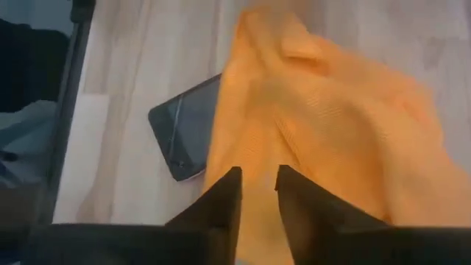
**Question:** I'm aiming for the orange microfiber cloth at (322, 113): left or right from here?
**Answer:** Right, I think.

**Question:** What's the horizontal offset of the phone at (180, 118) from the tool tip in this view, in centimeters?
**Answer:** From here, 6.2 cm left.

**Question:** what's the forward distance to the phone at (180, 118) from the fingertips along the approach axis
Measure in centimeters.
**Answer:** 11.3 cm forward.

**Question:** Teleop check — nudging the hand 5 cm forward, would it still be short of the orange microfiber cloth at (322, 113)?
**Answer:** yes

